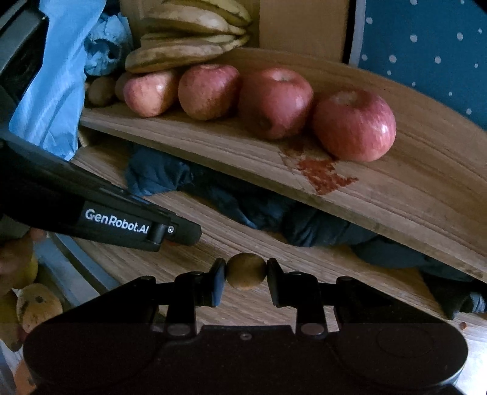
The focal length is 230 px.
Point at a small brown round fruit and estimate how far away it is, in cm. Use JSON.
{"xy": [246, 269], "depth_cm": 13.6}
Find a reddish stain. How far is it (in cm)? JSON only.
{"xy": [320, 172], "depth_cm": 16.7}
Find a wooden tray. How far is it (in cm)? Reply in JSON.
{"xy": [422, 196], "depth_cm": 14.9}
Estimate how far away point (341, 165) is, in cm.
17.2
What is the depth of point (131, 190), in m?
0.239
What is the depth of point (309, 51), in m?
0.178
